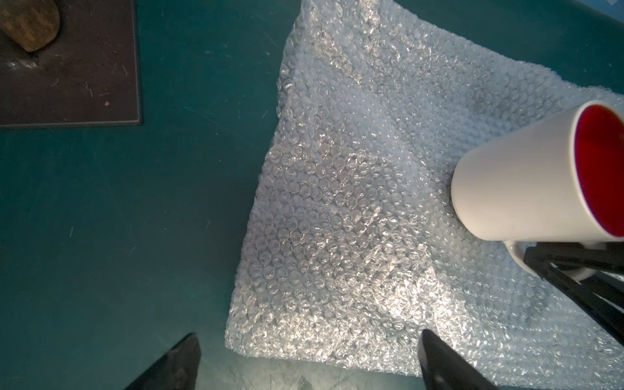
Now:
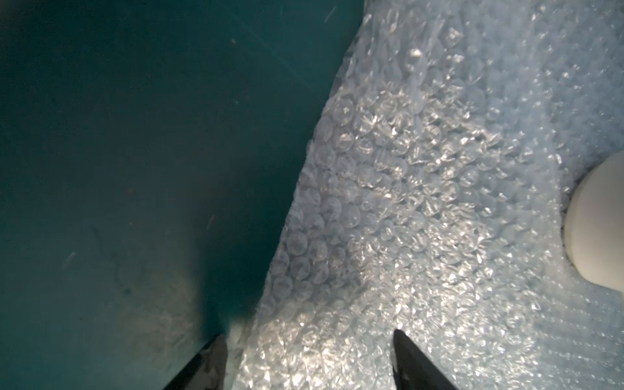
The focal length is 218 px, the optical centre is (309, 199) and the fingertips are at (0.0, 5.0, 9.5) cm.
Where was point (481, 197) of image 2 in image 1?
[367, 189]
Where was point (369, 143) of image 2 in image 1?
[293, 170]
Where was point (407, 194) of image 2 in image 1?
[322, 195]
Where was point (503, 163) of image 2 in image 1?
[374, 169]
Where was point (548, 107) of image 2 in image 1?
[404, 137]
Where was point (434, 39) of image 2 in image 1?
[313, 117]
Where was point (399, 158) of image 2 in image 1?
[312, 175]
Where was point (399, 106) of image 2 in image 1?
[303, 149]
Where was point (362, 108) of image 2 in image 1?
[284, 153]
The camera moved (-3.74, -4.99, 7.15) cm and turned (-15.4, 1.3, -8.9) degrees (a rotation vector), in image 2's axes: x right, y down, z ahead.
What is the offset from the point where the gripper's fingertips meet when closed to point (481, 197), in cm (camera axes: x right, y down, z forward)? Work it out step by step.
Match in image 1: (367, 189)
Lens distortion: small
Corrected for the turn = (367, 189) rotated by (15.4, -1.3, 8.9) degrees = (370, 138)
Disparity in x = 370 - 481 = -111 px
Pixels from centre = 370 - 309 = 61 px
Depth = (focal length * move right - pixels from centre * move ahead) / disparity = (218 * (-3.74) - 61 * 7.15) / (-111) = (-815.32 - 436.15) / (-111) = -1251.47 / (-111) = 11.3 cm
Right of the camera = (x - centre x) * depth / focal length = (481 - 309) * 11.3 / 218 = 8.9 cm
Down from the camera = (y - centre y) * depth / focal length = (197 - 199) * 11.3 / 218 = -0.1 cm
Offset = (right, down, depth) - fingertips = (8.9, -0.1, 11.3) - (0.0, 5.0, 9.5) = (8.9, -5.1, 1.8) cm
Is that point where the fingertips would close? no
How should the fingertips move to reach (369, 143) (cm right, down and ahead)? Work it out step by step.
Match in image 1: (293, 170)
Lens distortion: small
Corrected for the turn = (293, 170) rotated by (15.4, -1.3, 8.9) degrees = (296, 104)
Disparity in x = 296 - 369 = -73 px
Pixels from centre = 296 - 309 = -13 px
Depth = (focal length * move right - pixels from centre * move ahead) / disparity = (218 * (-3.74) - (-13) * 7.15) / (-73) = (-815.32 - (-92.95)) / (-73) = -722.37 / (-73) = 9.9 cm
Right of the camera = (x - centre x) * depth / focal length = (369 - 309) * 9.9 / 218 = 2.7 cm
Down from the camera = (y - centre y) * depth / focal length = (143 - 199) * 9.9 / 218 = -2.5 cm
Offset = (right, down, depth) - fingertips = (2.7, -2.5, 9.9) - (0.0, 5.0, 9.5) = (2.7, -7.5, 0.4) cm
Is that point where the fingertips would close? no
